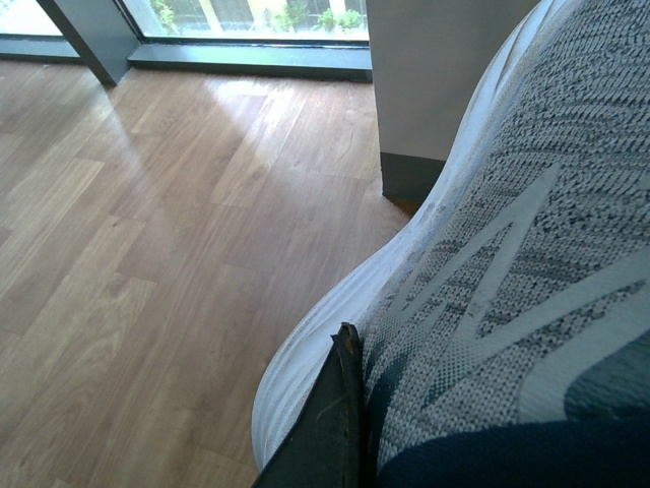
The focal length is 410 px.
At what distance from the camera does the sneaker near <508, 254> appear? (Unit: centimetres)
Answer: 8 centimeters.
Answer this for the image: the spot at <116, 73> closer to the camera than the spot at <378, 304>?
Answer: No.
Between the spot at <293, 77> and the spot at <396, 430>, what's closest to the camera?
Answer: The spot at <396, 430>.
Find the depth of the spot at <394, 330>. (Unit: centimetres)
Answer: 8 centimeters.
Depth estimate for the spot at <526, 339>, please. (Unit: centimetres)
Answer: 7 centimeters.
